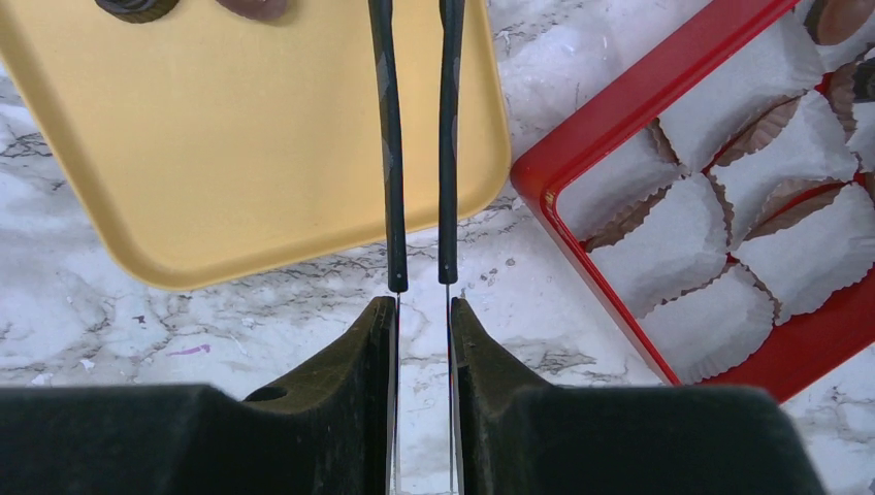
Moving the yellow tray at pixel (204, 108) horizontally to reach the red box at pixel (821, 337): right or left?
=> Right
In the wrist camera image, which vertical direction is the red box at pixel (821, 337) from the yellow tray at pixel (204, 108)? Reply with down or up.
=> Down
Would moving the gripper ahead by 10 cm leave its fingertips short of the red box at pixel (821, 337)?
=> Nope
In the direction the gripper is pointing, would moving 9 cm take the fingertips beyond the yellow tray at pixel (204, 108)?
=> Nope
